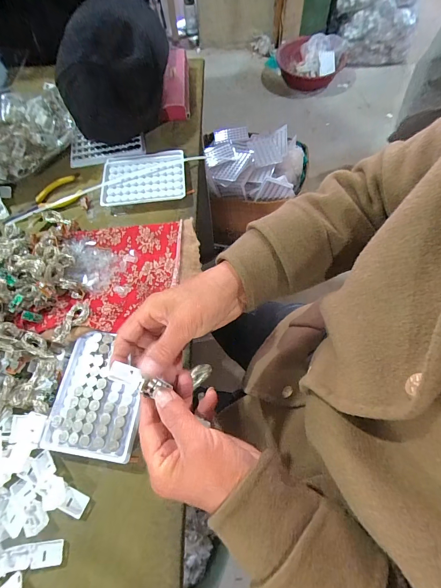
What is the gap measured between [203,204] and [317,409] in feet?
2.751

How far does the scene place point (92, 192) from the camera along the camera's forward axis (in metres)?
0.478

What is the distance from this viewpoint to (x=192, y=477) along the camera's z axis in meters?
0.227

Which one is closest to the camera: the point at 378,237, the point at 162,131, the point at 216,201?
the point at 378,237

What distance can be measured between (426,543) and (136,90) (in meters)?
0.593

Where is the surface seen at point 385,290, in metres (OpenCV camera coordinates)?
(0.109, -0.002, 0.200)

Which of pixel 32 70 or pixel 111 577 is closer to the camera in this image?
pixel 111 577

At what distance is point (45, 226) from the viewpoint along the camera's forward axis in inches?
17.99

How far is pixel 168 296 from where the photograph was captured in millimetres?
277

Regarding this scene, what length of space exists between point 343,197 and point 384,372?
187 mm

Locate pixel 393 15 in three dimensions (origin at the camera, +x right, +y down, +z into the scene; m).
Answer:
(0.810, -1.305, 1.425)

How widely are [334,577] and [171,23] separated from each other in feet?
7.872

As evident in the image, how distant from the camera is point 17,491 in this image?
312 millimetres

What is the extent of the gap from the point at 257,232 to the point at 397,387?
175 millimetres

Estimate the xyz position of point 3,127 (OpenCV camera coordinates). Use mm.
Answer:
(-309, -237, 433)

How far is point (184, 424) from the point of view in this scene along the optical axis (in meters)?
0.241

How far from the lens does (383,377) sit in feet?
0.617

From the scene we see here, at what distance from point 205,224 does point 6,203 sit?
0.665 meters

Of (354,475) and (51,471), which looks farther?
(51,471)

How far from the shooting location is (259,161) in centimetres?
97.1

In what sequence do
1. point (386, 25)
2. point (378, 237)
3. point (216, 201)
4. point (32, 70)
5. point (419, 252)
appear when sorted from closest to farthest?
point (419, 252) → point (378, 237) → point (32, 70) → point (216, 201) → point (386, 25)

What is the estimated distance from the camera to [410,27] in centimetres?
150.8

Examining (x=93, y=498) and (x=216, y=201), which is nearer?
(x=93, y=498)
